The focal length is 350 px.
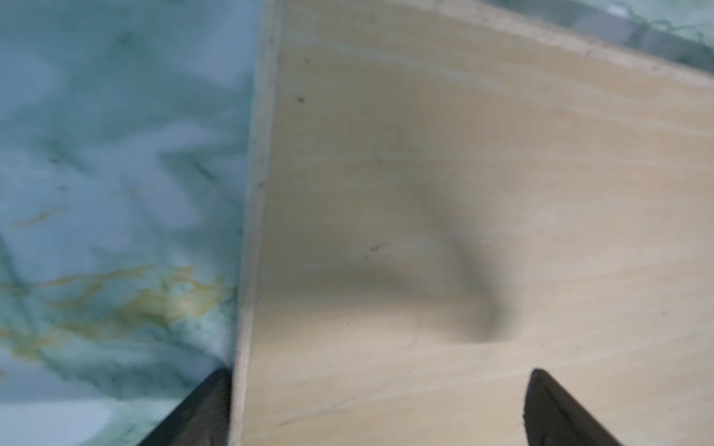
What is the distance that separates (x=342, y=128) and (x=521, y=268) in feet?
0.212

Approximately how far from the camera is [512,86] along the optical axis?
0.069 meters

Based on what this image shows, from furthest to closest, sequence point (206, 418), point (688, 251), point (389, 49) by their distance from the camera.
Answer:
point (688, 251) > point (206, 418) > point (389, 49)

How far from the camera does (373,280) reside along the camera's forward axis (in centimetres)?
8.9

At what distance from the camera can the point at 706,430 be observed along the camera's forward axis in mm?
216

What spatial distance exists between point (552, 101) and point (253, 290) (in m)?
0.077

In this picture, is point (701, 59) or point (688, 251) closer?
point (701, 59)

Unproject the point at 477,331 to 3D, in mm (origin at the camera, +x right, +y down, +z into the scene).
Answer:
(37, 31, 110)

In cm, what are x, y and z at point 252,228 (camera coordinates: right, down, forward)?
(-2.1, 0.1, 7.4)

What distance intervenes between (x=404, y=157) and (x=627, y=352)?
0.421 feet

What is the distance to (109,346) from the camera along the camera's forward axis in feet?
0.276

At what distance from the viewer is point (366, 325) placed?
0.097 meters

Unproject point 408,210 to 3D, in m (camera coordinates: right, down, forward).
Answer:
(0.012, -0.003, 0.080)

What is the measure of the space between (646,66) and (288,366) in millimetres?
110

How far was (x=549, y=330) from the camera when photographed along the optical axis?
11.8 cm

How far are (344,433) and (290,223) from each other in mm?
80

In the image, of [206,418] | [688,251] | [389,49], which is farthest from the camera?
[688,251]

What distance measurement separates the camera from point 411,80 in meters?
0.065

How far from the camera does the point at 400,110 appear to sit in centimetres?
6.7

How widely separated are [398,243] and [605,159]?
0.054m

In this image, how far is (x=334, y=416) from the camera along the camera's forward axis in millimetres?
115

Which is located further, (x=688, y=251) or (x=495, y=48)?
(x=688, y=251)

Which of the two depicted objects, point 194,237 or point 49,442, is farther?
point 49,442
